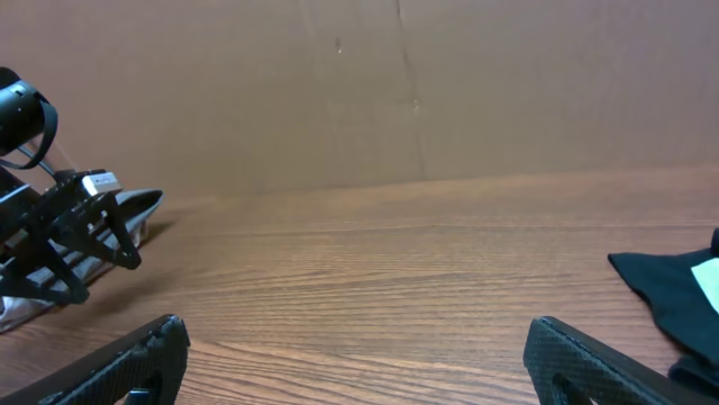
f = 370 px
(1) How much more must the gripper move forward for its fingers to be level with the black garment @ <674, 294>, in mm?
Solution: Around 174 mm forward.
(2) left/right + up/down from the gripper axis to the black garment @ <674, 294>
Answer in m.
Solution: Shift 0.267 m to the right and 0.126 m down.
